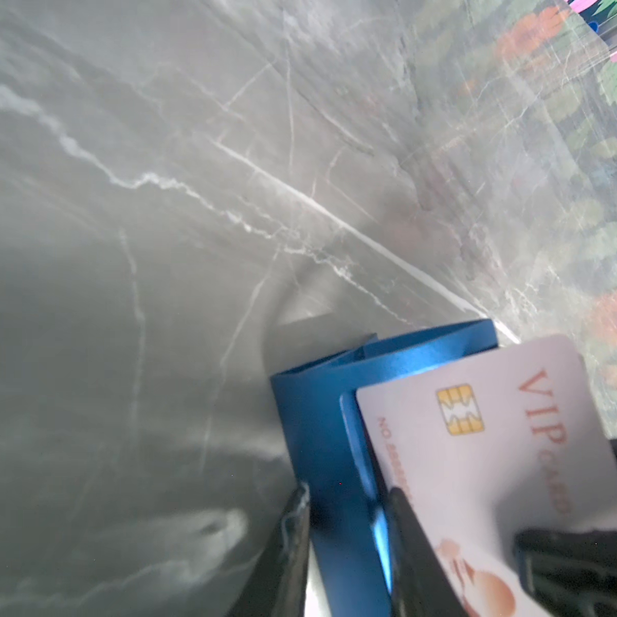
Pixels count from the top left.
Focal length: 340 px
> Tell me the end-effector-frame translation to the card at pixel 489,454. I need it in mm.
right: 29, up: 28, back: 9
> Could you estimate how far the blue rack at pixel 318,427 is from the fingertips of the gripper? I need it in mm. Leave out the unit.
27
